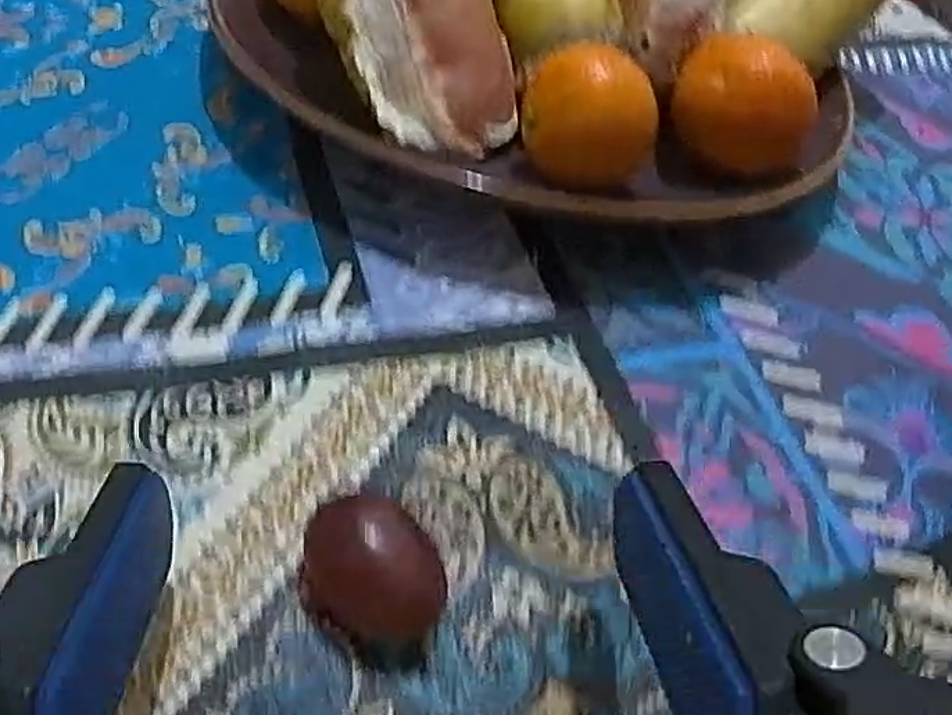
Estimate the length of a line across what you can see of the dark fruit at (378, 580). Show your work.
True size ≈ 2.3 cm
Edge pixels: (302, 553), (446, 605)
Apparent size = sqrt((446 - 302)^2 + (605 - 553)^2) = 153 px
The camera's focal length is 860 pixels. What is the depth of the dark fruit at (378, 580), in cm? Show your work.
Depth = focal length * true size / apparent size = 860 * 2.3 / 153 = 12.9 cm
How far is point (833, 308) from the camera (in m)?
0.192
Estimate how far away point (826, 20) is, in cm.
22.1
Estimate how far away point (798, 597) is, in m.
0.134
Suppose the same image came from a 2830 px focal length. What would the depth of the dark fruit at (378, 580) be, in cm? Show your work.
Depth = focal length * true size / apparent size = 2830 * 2.3 / 153 = 42.5 cm
